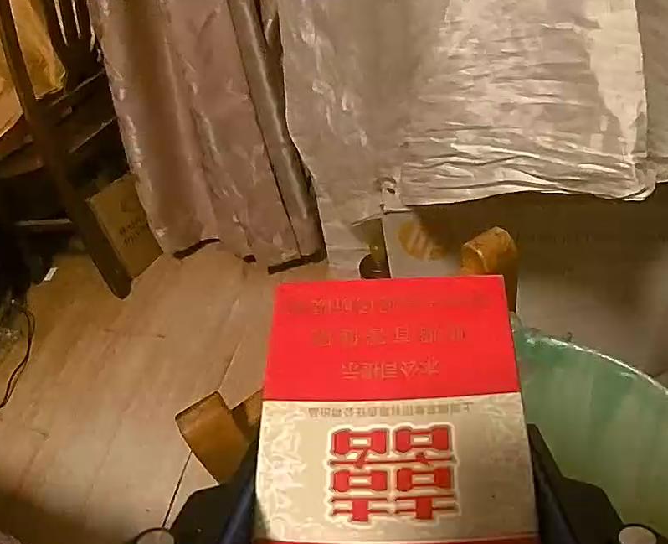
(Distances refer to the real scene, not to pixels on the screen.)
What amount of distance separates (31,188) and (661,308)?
4.554ft

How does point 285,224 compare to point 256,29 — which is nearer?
point 256,29

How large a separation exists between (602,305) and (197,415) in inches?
21.70

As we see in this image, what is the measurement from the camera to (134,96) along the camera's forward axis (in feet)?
3.470

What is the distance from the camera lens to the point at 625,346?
0.653 metres

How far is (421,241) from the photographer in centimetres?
60.4

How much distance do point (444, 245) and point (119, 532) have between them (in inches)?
29.46

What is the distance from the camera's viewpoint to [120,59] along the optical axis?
3.294 feet

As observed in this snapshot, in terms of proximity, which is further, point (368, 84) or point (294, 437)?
point (368, 84)

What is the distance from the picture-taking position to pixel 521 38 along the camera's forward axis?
1.044 feet

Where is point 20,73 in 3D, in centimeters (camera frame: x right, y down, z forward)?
(-67.6, -43.0, 88.6)

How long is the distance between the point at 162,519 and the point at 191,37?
90.8 centimetres

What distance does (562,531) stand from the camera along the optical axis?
0.237ft

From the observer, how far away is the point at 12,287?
1.319 meters

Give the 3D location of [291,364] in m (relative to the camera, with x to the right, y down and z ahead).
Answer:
(-0.009, 0.020, 0.110)

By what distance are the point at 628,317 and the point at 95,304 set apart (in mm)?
1240

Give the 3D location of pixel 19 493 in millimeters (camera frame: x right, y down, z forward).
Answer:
(-691, 444, 872)

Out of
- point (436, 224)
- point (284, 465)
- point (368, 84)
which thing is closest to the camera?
point (284, 465)

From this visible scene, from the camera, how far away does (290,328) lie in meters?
0.116

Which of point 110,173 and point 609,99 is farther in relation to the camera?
point 110,173

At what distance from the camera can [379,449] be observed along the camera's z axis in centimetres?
9.6

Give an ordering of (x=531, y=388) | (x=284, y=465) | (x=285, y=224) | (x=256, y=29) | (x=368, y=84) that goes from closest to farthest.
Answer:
1. (x=284, y=465)
2. (x=531, y=388)
3. (x=368, y=84)
4. (x=256, y=29)
5. (x=285, y=224)

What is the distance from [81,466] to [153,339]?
0.343 metres
